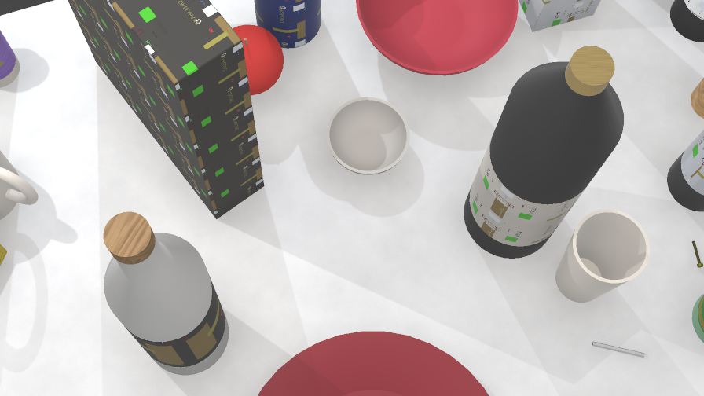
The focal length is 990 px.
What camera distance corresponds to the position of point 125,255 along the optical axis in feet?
2.028

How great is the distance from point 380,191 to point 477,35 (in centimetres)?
19.6

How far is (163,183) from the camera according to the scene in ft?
3.132

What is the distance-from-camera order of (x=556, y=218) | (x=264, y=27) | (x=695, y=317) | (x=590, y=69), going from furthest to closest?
(x=264, y=27) → (x=695, y=317) → (x=556, y=218) → (x=590, y=69)

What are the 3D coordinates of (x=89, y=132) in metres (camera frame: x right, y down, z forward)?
(-0.258, -0.064, 0.970)

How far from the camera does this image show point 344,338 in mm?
895

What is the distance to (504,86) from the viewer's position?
3.286 feet

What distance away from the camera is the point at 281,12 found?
937mm

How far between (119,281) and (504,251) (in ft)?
1.254

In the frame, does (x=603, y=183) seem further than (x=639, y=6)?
No

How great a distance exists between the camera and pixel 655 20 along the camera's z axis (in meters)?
1.033

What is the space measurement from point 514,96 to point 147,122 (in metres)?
0.378

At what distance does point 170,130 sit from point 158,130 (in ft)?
0.255

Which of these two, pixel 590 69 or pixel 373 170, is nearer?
pixel 590 69

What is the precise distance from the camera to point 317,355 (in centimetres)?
89.0

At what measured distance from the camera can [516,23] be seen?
3.367ft

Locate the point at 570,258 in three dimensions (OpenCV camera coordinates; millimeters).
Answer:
(188, 52, 848)
